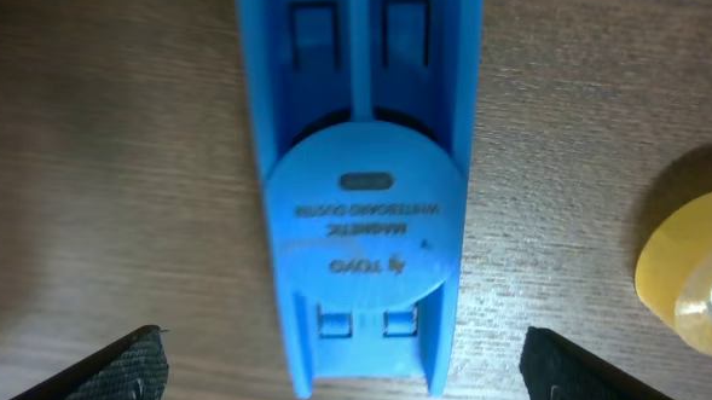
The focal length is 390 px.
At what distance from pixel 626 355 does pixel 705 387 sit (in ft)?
0.129

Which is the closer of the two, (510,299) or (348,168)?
(348,168)

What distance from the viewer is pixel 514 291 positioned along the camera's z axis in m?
0.143

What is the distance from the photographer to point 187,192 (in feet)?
0.418

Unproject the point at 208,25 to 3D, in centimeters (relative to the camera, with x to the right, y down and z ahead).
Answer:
(-4.1, -4.9, 10.8)

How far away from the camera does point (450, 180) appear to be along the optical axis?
0.097m

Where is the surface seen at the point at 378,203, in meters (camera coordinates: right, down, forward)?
(0.006, 0.001, 0.098)

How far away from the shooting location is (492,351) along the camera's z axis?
155 millimetres

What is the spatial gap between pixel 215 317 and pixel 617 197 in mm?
147

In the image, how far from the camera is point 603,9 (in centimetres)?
10.8

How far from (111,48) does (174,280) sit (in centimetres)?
7.9

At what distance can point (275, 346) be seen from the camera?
0.153 meters

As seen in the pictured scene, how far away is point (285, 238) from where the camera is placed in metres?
0.103

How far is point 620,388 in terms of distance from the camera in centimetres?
6.5

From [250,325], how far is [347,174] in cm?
8.5

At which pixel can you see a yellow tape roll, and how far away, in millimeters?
(695,271), 117 millimeters

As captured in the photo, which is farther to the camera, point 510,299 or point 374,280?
point 510,299

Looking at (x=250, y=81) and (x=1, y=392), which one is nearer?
(x=250, y=81)
